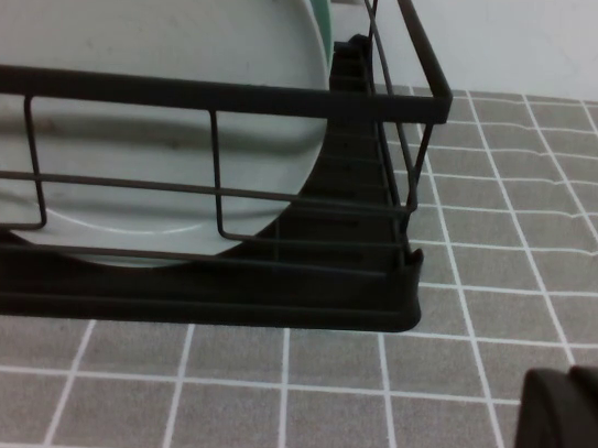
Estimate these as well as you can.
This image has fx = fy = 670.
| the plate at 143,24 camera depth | 297 millimetres |
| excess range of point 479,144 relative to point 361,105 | 235 millimetres |
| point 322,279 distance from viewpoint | 339 millimetres |
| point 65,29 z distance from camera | 296 millimetres |
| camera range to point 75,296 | 321 millimetres |
